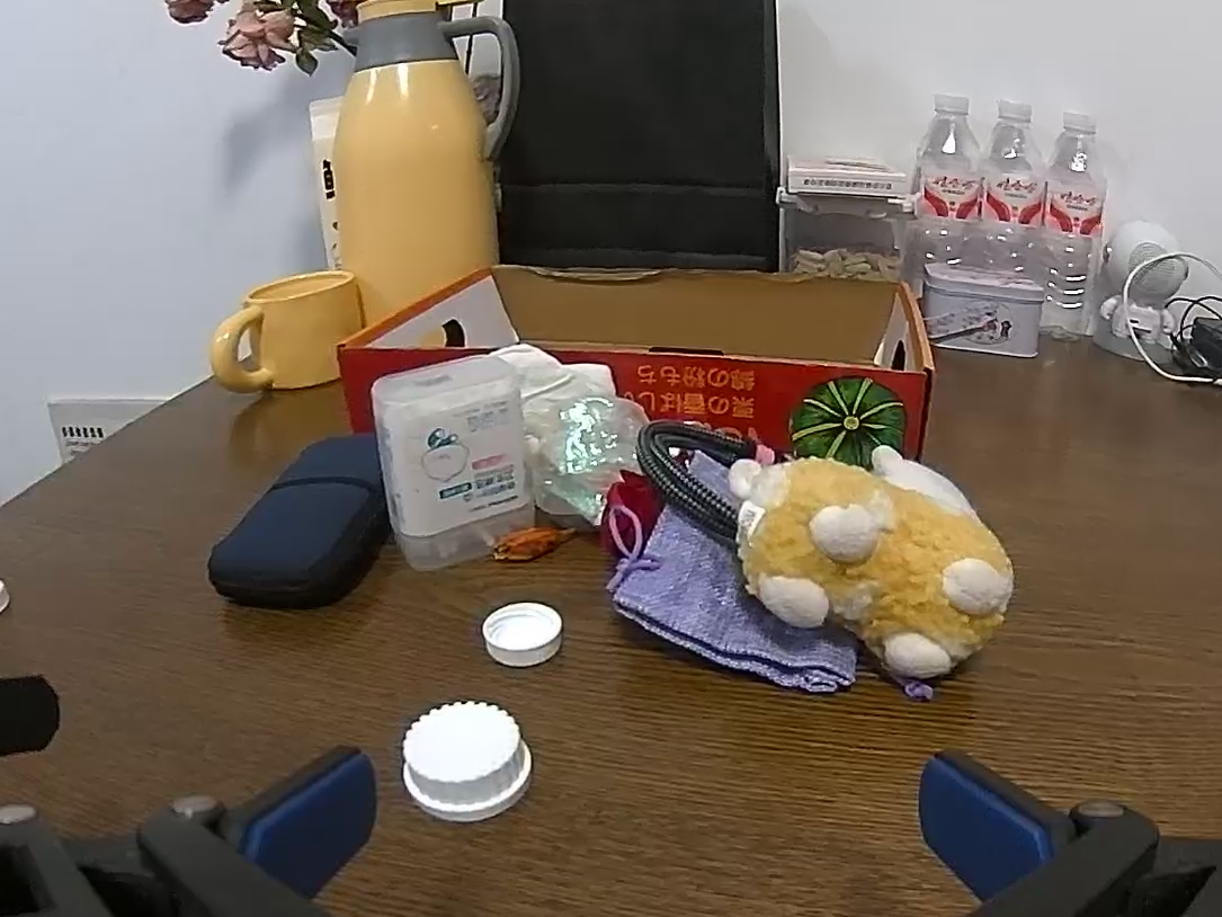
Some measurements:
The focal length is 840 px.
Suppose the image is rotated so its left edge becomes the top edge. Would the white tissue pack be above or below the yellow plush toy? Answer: Above.
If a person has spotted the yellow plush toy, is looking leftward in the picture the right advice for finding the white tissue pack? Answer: Yes.
